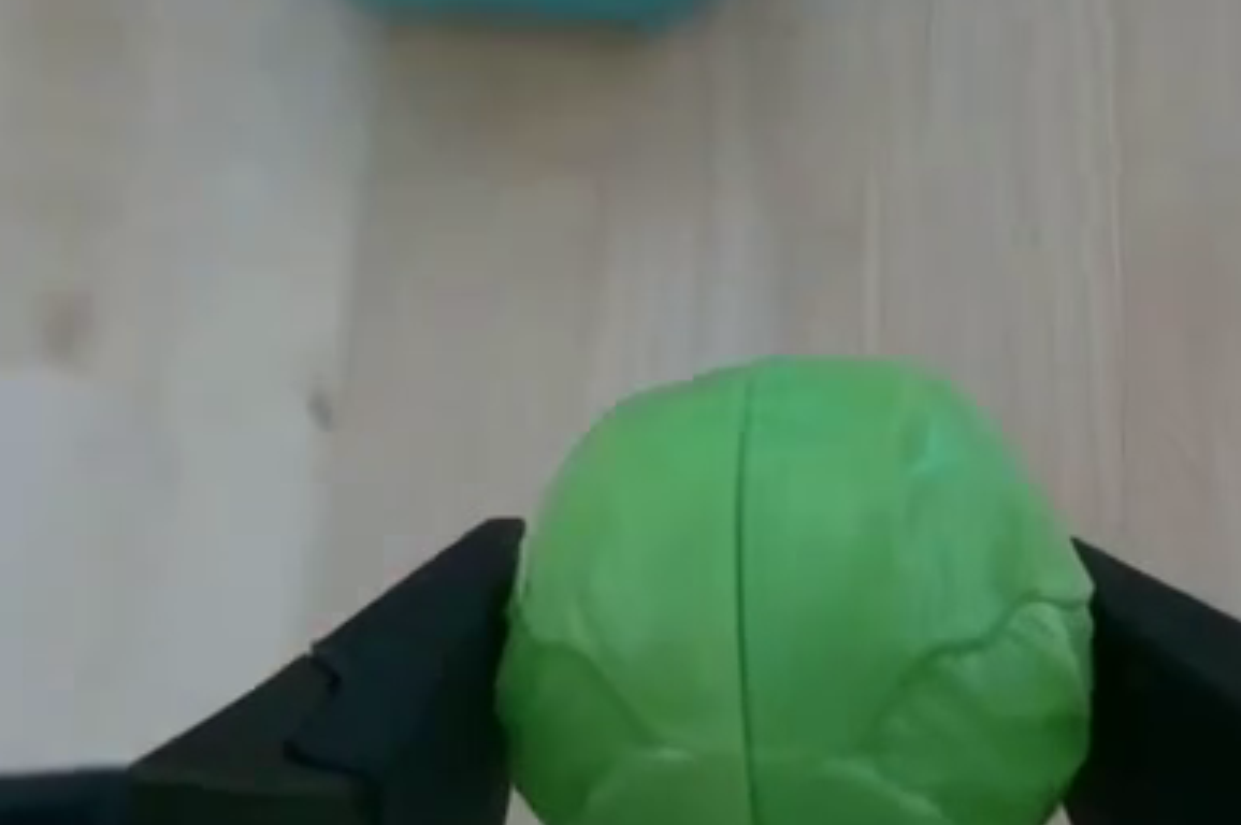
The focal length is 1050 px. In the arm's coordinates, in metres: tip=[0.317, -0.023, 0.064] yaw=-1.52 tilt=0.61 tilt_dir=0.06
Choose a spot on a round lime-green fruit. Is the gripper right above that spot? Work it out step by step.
Round lime-green fruit: pixel (788, 655)
Where the gripper would land: (797, 584)
Gap right in the picture: about -0.003 m
Gap up in the picture: about -0.008 m
Picture right, in the arm's axes = (cos(yaw), sin(yaw)) = (cos(-1.52), sin(-1.52)) = (0.051, -0.999)
Picture up, in the arm's axes = (-sin(yaw), cos(yaw)) = (0.999, 0.051)
Move = gap right * picture right + gap up * picture up = -0.003 * (0.051, -0.999) + (-0.008) * (0.999, 0.051) = (-0.008, 0.003) m
Target = tip + move = (0.317, -0.023) + (-0.008, 0.003) = (0.309, -0.020) m
Distance to move = sqrt((-0.008)^2 + 0.003^2) = 0.009 m
Lined up (within 0.02 m)? 0.009 < 0.02, so yes
